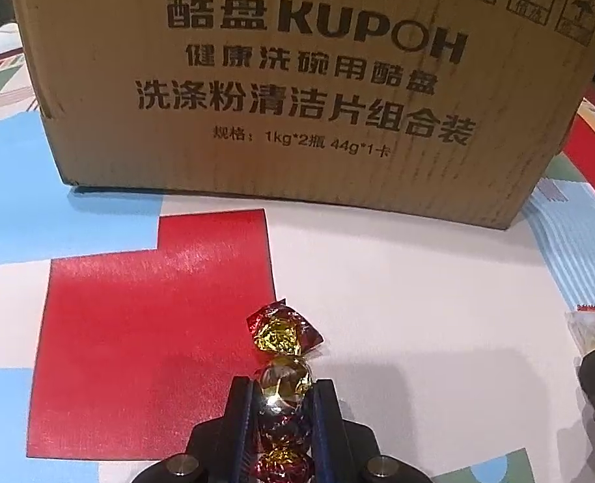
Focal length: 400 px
What is the depth value of pixel (571, 243)?
(A) 5.1 inches
(B) 7.8 inches
Answer: B
What is the depth value of pixel (588, 407)?
(A) 3.0 inches
(B) 5.2 inches
(C) 9.0 inches
Answer: B
What is the depth value of pixel (566, 173)?
(A) 5.3 inches
(B) 9.9 inches
Answer: B
